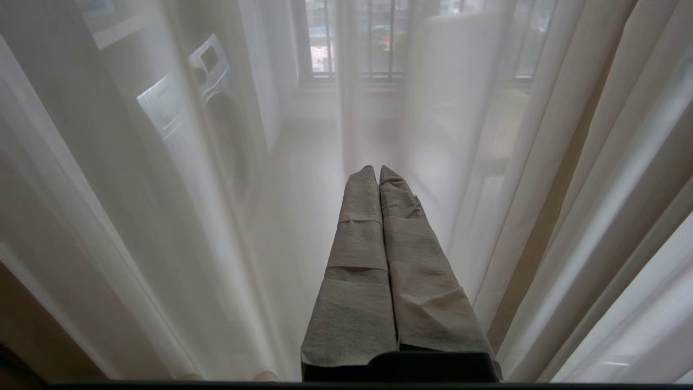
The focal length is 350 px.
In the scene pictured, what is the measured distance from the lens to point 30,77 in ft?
1.666

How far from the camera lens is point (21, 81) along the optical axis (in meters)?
0.501

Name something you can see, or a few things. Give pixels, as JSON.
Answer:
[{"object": "curtains", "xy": [568, 190]}]

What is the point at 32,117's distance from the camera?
521 mm
